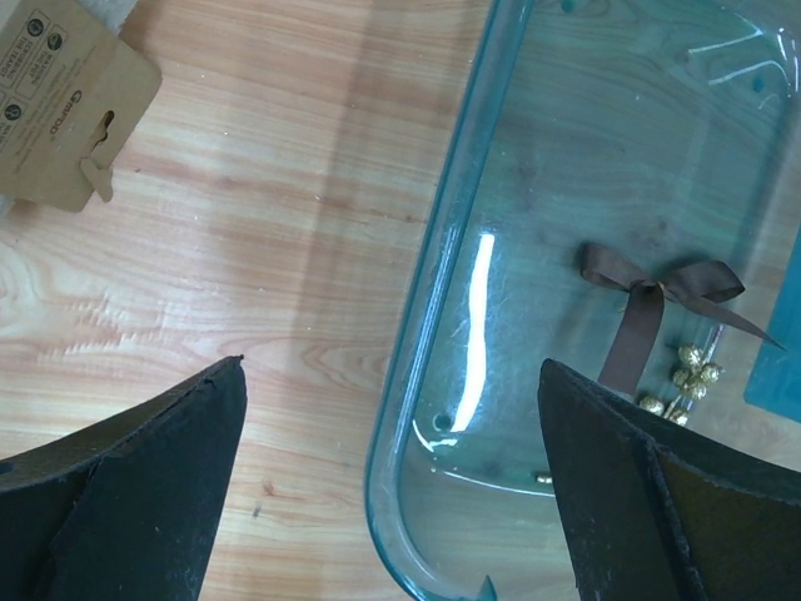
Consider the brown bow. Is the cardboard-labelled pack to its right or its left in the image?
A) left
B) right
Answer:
A
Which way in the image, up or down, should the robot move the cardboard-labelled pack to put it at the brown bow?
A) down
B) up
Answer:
A
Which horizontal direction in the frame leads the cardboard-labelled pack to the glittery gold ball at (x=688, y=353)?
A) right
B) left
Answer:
A
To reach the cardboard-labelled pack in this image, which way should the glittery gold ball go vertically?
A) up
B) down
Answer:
A
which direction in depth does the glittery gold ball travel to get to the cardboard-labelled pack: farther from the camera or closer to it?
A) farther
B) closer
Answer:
B
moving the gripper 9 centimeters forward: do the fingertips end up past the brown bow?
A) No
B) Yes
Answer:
A
